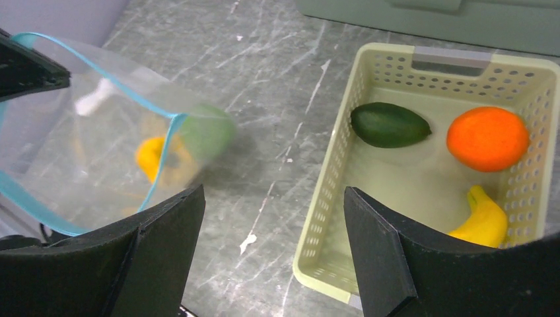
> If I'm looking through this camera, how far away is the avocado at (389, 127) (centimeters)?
Approximately 34.5 centimeters
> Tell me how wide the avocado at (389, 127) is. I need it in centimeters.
Approximately 5.4 centimeters
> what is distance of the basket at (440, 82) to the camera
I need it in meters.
Approximately 0.366 meters
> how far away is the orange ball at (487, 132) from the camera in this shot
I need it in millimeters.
Approximately 298 millimeters
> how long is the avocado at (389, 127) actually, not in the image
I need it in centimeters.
Approximately 9.6 centimeters
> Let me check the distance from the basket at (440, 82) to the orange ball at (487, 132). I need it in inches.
Approximately 3.9 inches
